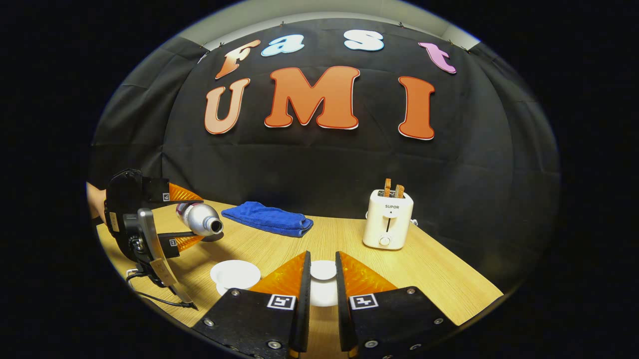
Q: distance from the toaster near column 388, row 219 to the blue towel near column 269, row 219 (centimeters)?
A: About 38.3 cm.
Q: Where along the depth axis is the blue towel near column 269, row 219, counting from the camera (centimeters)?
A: Roughly 51.8 cm from the viewpoint.
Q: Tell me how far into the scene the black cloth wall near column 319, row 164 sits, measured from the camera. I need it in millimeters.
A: Its depth is about 557 mm.
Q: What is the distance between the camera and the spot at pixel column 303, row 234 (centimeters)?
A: 48.5 cm, roughly.
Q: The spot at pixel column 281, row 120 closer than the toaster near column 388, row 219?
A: No.
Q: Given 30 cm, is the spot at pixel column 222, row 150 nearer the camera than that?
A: No.
